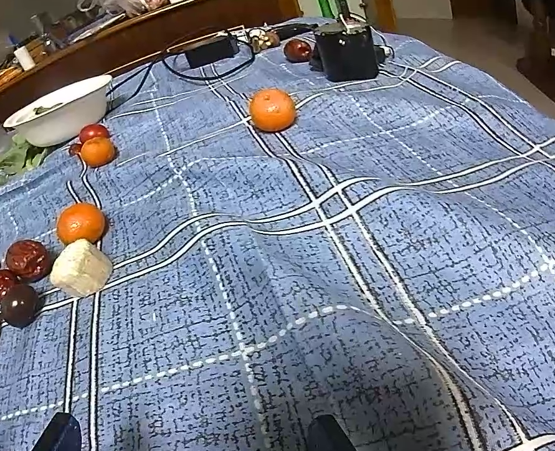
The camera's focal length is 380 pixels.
what depth is the point at (46, 76) at
Answer in centimetres. Digits only. 88.4
what depth is the black box seen at (348, 51) at
Answer in centimetres. Digits only. 33.6
what depth is the point at (91, 296) at
Answer in centimetres. Digits only. 19.6
what depth is the point at (299, 217) at
Answer in centimetres. Digits only. 21.2
what depth is the point at (291, 332) at
Answer in centimetres. Digits only. 14.1
